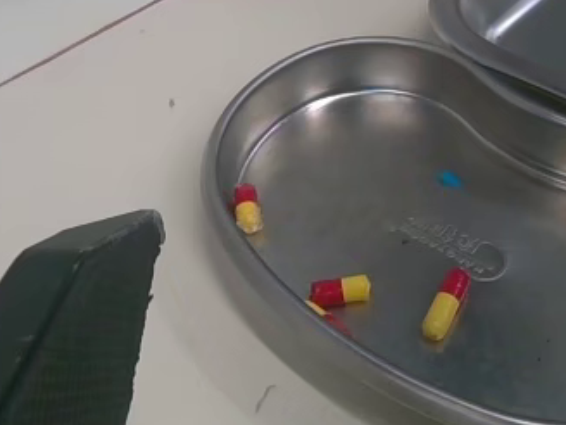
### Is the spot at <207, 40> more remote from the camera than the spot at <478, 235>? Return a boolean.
true

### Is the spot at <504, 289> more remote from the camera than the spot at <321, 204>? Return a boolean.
false

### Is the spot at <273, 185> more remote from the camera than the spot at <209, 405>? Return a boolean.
true

